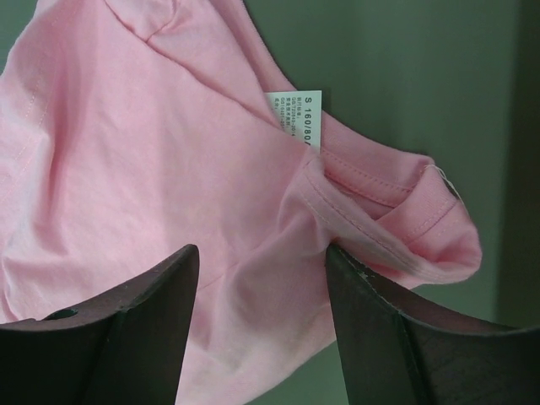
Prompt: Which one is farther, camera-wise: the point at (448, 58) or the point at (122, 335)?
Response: The point at (448, 58).

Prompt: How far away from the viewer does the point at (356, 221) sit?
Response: 5.3 in.

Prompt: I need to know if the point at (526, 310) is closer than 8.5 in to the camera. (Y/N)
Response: Y.

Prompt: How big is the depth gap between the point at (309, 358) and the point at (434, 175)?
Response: 1.0 in.

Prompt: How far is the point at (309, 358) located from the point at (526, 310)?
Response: 3.8 in.

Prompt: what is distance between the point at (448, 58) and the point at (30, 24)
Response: 7.6 in.

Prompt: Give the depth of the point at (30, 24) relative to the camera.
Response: 6.3 in.

